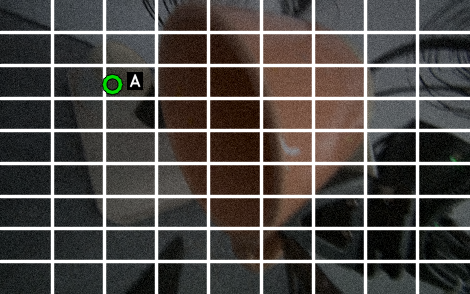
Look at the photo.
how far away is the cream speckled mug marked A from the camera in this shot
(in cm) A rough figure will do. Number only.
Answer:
24
